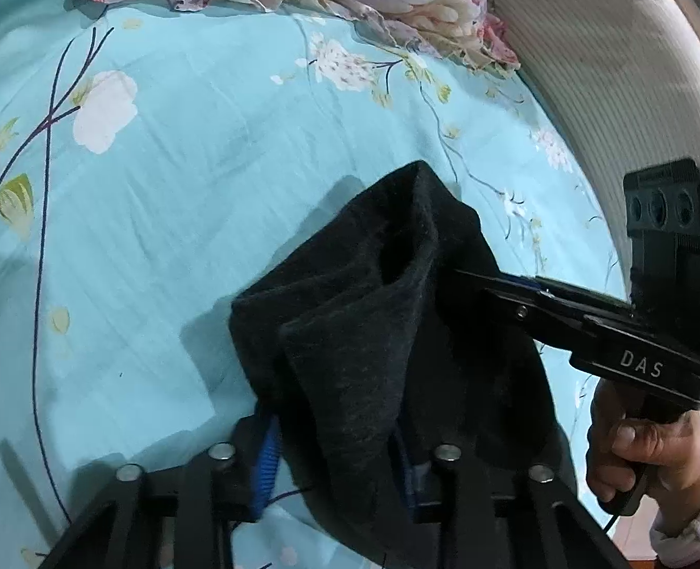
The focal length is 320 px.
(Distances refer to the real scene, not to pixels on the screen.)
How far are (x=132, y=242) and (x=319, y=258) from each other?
2.78 inches

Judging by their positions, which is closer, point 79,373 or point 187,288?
point 79,373

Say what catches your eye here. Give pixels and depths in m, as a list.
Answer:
- dark charcoal pants [368,334]: 0.088 m
- turquoise flowered bedsheet [160,193]: 0.099 m

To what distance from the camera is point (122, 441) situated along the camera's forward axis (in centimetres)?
7.5

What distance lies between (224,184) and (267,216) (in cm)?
2.2

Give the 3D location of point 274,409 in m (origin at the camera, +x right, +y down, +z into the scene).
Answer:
(-0.026, 0.044, 0.105)

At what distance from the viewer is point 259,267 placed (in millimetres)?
121

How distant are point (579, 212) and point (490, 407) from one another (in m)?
0.364

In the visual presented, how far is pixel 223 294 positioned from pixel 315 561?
0.122 m

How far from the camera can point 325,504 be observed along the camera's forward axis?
0.112m

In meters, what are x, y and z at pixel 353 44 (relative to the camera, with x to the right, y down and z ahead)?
(0.005, -0.167, 0.179)

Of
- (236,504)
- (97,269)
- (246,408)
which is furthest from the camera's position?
(246,408)

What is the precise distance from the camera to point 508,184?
274mm

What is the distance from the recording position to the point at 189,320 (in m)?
0.100

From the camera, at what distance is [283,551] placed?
0.094m

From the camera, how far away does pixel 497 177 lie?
0.262 m

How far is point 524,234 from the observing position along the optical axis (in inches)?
10.92

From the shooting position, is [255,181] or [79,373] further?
[255,181]
